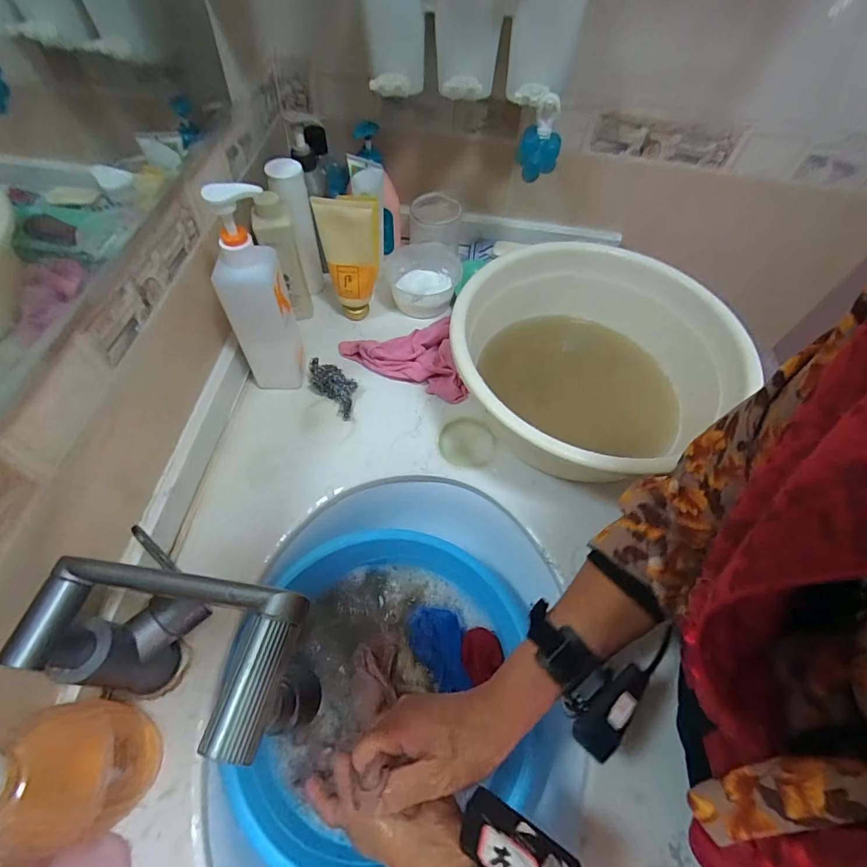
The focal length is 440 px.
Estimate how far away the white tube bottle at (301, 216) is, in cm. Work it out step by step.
Opposite edges: (280, 157), (312, 295)
Physical size ≈ 19.6 cm
Apparent size = √((312 − 280)² + (295 − 157)²) = 142 px
Distance from the camera = focal length × physical size / apparent size = 440 × 19.6 / 142 = 60.7 cm
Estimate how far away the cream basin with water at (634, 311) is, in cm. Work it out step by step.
Opposite edges: (453, 362), (761, 362)
Physical size ≈ 38.7 cm
Apparent size = 761 − 453 = 308 px
Distance from the camera = focal length × physical size / apparent size = 440 × 38.7 / 308 = 55.3 cm
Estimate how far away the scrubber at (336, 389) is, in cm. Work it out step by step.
Opposite edges: (309, 363), (353, 405)
Physical size ≈ 7.9 cm
Apparent size = √((353 − 309)² + (405 − 363)²) = 61 px
Distance from the camera = focal length × physical size / apparent size = 440 × 7.9 / 61 = 57.0 cm
